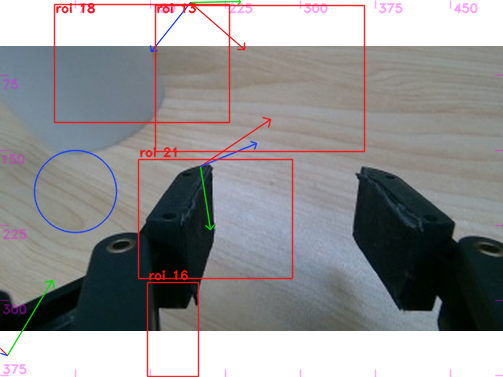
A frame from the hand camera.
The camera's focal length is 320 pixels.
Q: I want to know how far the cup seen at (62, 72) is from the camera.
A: 13.8 cm
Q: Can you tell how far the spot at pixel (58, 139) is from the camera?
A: 16.7 cm
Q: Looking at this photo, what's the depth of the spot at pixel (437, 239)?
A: 7.0 cm
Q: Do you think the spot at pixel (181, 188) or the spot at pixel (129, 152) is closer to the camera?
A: the spot at pixel (181, 188)
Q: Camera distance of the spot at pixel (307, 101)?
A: 18.0 cm
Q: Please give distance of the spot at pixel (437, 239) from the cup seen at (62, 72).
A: 15.5 cm
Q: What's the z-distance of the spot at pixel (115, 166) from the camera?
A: 16.7 cm
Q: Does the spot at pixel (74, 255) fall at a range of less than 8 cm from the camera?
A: no
